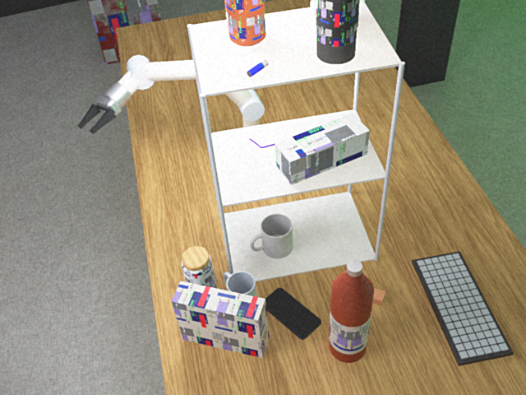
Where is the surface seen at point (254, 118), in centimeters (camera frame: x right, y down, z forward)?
(-2.5, -22.8, 172.0)

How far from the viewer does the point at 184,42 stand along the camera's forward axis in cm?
235.0

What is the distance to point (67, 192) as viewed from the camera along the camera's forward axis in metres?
2.77

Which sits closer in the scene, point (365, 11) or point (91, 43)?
point (365, 11)

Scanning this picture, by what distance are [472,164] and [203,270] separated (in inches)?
69.75

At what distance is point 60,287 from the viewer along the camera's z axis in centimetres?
239.3

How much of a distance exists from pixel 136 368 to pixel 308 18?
1.43 meters

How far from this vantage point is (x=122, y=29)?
8.032 feet

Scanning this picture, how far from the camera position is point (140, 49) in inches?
91.80

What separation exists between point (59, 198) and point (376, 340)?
6.047 feet

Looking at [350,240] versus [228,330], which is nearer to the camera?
[228,330]

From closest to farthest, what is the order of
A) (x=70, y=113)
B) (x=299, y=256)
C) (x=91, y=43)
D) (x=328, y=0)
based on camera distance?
(x=328, y=0) → (x=299, y=256) → (x=70, y=113) → (x=91, y=43)

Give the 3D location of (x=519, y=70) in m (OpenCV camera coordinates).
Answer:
(1.393, -0.691, 3.217)

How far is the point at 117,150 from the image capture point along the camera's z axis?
9.700ft

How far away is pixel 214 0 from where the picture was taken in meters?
3.95

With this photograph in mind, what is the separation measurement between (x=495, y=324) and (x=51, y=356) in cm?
157.0

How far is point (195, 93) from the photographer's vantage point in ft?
6.93
